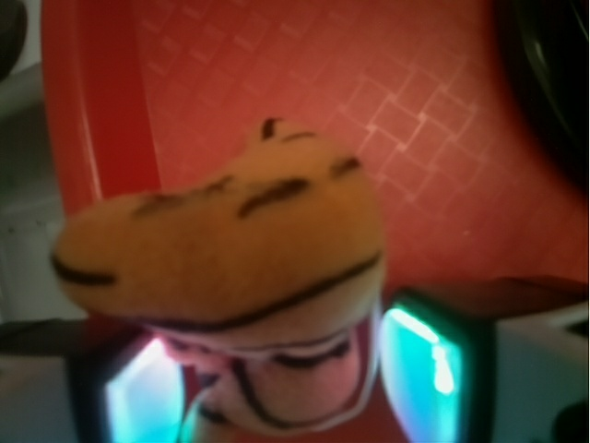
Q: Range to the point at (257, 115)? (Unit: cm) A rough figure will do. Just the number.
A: 7
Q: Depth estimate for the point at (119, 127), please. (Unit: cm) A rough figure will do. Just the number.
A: 7
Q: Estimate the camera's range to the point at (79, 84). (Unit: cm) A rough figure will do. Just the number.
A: 6
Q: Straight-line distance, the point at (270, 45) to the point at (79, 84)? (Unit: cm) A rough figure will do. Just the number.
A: 4
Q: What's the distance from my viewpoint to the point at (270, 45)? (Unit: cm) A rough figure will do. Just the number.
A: 7
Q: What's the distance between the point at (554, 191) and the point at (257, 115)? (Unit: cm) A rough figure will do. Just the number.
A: 7
